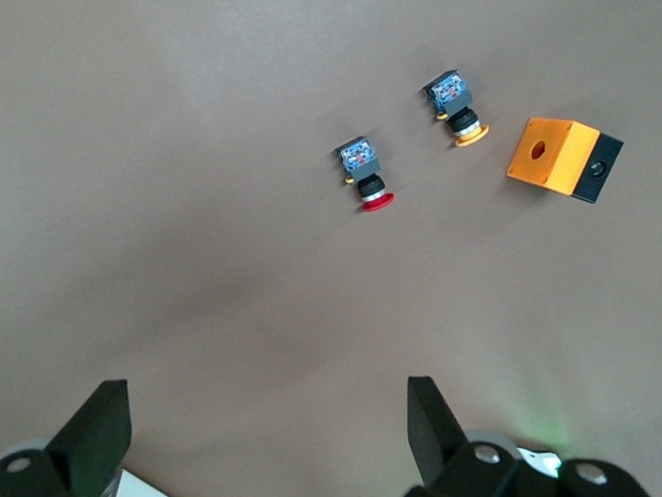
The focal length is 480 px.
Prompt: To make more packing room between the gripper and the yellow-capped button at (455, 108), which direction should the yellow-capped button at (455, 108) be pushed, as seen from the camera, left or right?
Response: right

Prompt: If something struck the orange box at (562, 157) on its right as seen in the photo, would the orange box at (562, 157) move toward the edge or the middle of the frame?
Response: the middle

